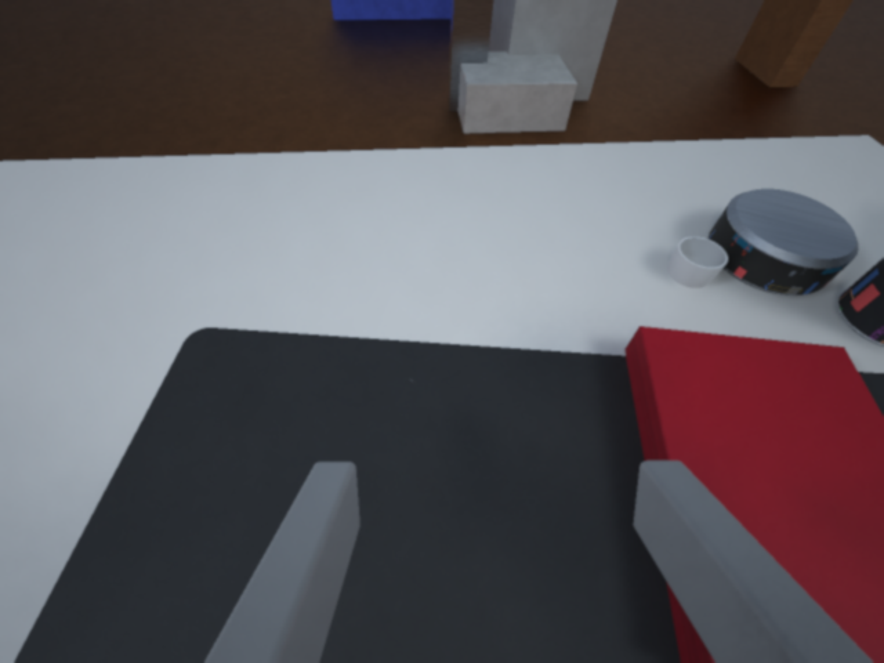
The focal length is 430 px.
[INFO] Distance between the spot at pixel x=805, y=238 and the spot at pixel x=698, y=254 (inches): 2.5
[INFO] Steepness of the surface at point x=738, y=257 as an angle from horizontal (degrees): 90
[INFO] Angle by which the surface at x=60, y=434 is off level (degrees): 0
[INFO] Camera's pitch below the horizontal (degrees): 53
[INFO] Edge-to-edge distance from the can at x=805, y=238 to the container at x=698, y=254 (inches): 0.3
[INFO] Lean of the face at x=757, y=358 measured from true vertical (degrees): 90
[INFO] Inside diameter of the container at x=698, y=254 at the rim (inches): 1.2
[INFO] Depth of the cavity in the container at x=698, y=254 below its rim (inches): 0.6
